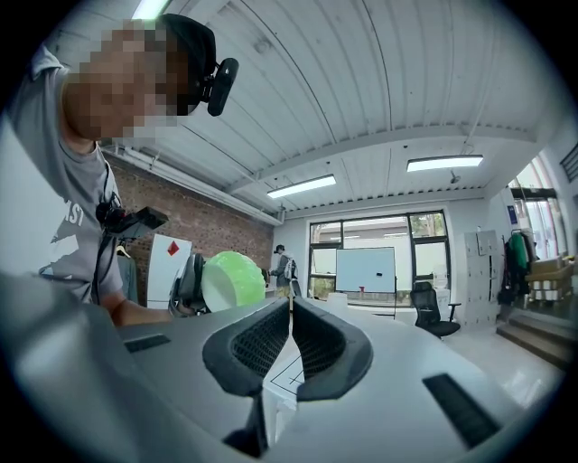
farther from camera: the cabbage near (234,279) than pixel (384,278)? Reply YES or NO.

NO

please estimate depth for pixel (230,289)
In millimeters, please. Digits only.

145

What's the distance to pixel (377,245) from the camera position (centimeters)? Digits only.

298.0

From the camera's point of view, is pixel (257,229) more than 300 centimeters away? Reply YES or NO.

YES

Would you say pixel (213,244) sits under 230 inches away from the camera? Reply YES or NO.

YES

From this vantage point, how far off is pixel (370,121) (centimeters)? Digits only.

117.8

